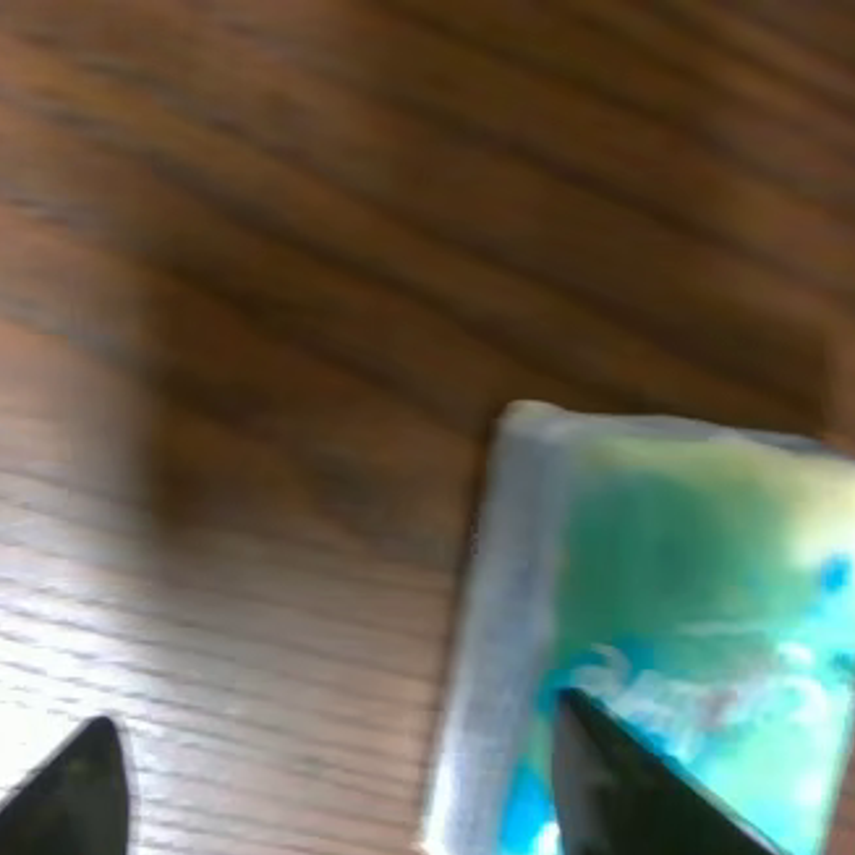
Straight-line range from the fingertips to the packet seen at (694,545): 5 centimeters.
